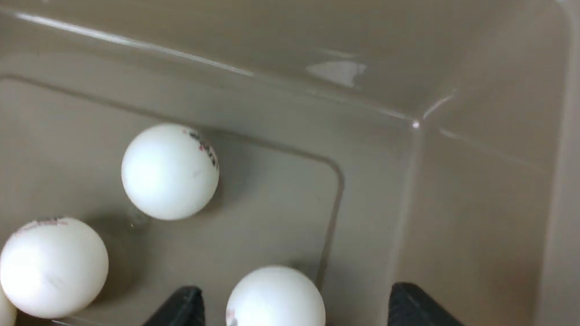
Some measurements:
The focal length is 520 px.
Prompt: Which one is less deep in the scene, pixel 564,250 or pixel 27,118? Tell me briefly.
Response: Pixel 564,250 is the nearer one.

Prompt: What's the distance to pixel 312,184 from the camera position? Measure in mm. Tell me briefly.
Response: Its depth is about 243 millimeters.

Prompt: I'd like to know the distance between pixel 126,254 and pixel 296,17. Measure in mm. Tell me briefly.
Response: Estimated: 125 millimeters.

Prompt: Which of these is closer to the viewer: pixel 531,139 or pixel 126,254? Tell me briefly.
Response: Going with pixel 531,139.

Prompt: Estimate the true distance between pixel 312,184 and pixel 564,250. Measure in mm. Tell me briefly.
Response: 114 millimeters

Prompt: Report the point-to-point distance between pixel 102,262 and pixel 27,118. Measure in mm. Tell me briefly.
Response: Around 83 millimeters.

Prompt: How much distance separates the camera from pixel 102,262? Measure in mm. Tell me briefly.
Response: It's 204 millimeters away.

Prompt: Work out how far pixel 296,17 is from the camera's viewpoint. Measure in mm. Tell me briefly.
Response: Around 216 millimeters.

